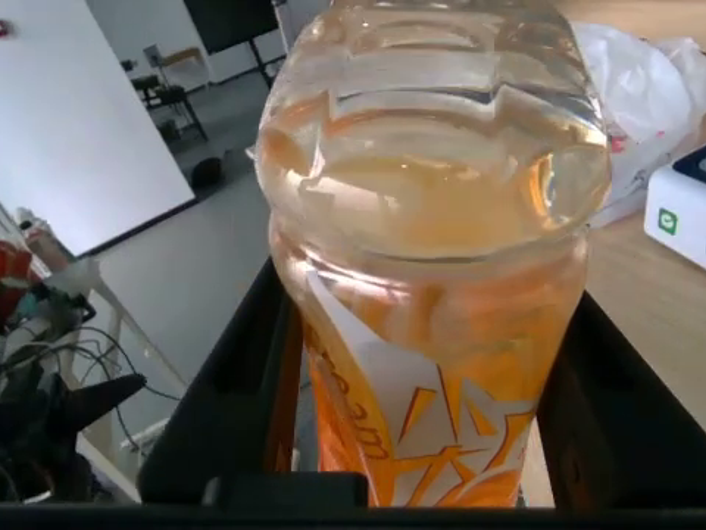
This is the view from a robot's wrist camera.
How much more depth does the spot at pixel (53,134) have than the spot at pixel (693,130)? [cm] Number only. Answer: 275.7
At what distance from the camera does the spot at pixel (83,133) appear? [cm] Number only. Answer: 320.8
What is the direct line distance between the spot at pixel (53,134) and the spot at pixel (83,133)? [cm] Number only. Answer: 17.4
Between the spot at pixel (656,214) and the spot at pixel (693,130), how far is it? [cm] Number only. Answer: 13.8
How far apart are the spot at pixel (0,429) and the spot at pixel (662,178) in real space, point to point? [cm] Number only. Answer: 58.7
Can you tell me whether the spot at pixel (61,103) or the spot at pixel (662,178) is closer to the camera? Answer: spot at pixel (662,178)
